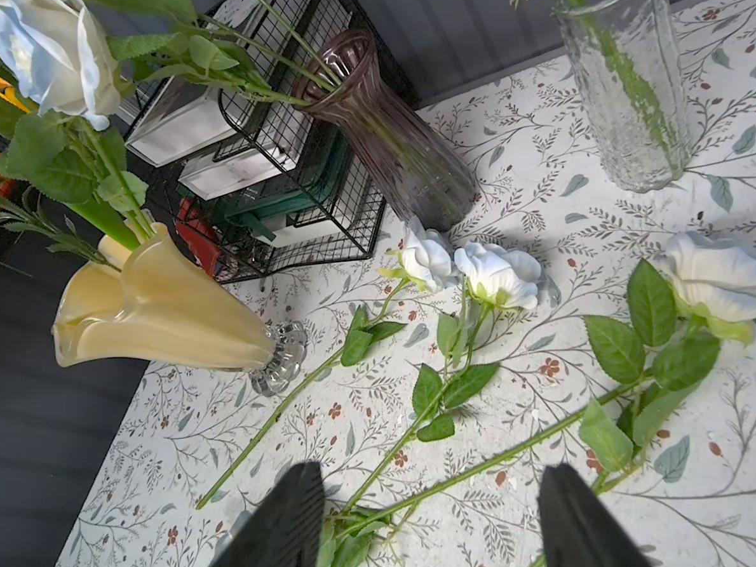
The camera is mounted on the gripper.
the large bluish-white rose @ 48,36 sideways correction: 9.1 inches left
fingertips to the green flower stem @ 404,282: 15.1 inches
fingertip plane to the large bluish-white rose @ 48,36: 8.4 inches
